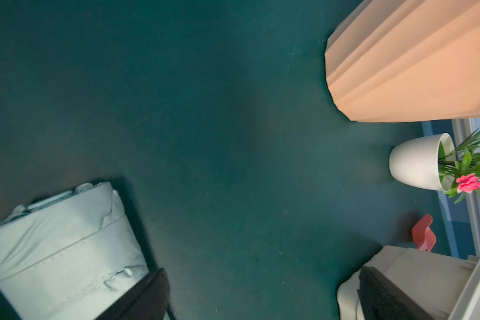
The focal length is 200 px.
Is the mint umbrella at x=59, y=243 leftward or rightward of the gripper?

left

